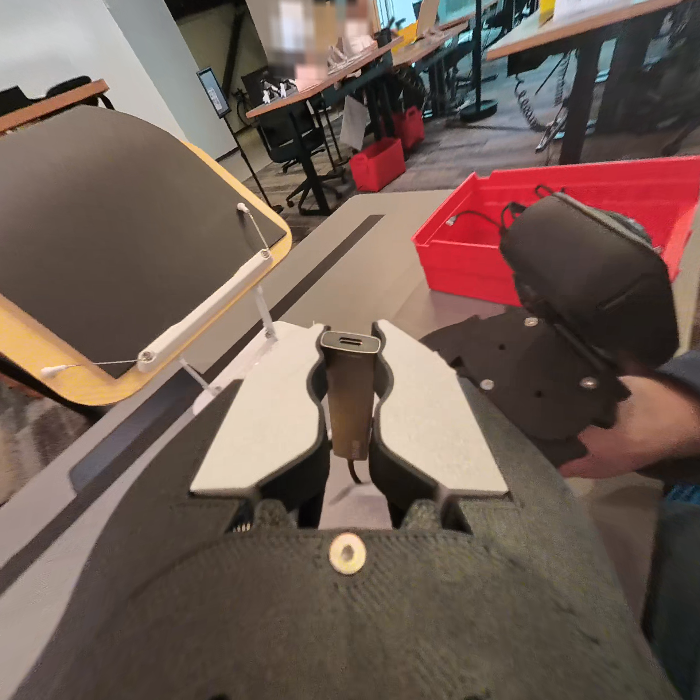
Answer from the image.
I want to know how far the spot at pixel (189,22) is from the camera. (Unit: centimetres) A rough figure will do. Depth: 479 centimetres.
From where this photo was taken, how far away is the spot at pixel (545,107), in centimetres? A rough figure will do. Maybe 270 centimetres.
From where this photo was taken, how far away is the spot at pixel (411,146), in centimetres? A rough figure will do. I'd estimate 315 centimetres.
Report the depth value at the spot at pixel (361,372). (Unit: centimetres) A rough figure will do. It's about 11 centimetres away.
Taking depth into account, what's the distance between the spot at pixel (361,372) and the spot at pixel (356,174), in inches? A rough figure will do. Close to 120 inches.
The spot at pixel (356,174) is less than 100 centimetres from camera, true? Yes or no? no
